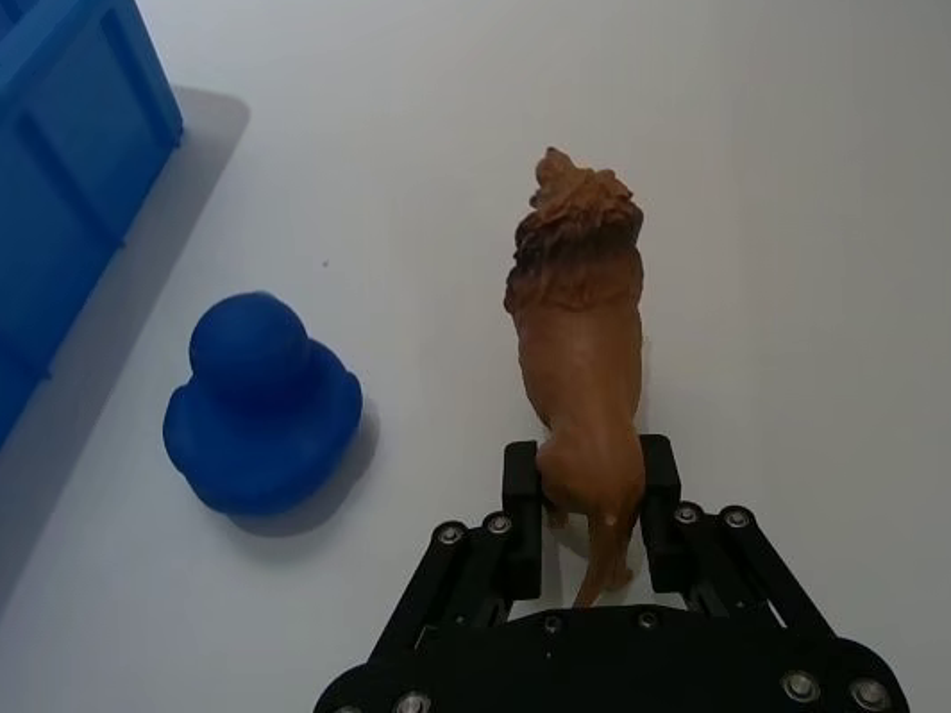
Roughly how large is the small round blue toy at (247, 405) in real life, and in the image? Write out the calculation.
Physical size: about 4.6 cm
Edges: (190, 346), (323, 483)
Apparent size = sqrt((323 - 190)^2 + (483 - 346)^2) = 191 px
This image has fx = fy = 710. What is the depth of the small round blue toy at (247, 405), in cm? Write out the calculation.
Distance from the camera = focal length * physical size / apparent size = 710 * 4.6 / 191 = 17.1 cm
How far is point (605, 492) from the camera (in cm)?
15.4
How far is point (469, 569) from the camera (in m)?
0.136
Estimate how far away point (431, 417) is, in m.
0.203
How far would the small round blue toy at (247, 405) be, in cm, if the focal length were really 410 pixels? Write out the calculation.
Distance from the camera = focal length * physical size / apparent size = 410 * 4.6 / 191 = 9.9 cm
